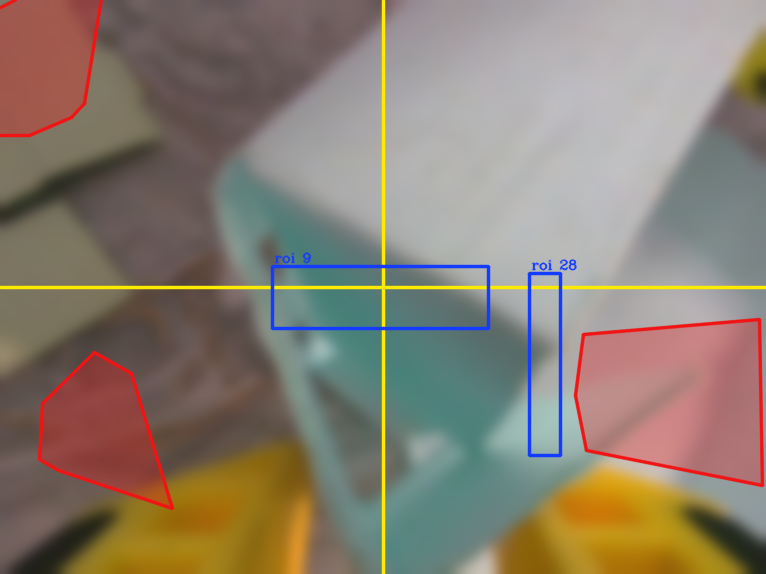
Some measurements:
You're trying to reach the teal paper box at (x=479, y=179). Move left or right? Right
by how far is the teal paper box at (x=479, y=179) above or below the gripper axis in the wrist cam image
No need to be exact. Up 6 centimetres
